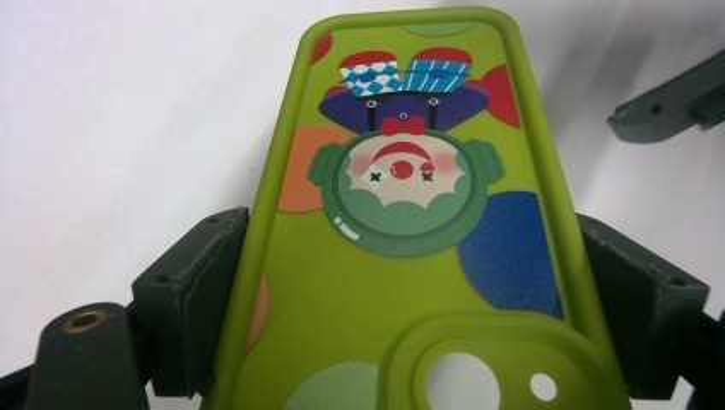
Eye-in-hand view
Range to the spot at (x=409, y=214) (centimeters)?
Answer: Around 7.9 centimeters.
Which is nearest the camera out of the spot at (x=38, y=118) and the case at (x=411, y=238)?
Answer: The case at (x=411, y=238).
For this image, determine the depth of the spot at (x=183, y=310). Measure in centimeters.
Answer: Around 6.0 centimeters.
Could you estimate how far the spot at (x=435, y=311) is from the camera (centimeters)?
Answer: Around 6.8 centimeters.
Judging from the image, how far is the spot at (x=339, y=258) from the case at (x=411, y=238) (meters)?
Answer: Around 0.015 meters.
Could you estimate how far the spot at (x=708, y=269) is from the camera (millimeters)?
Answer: Around 158 millimeters.
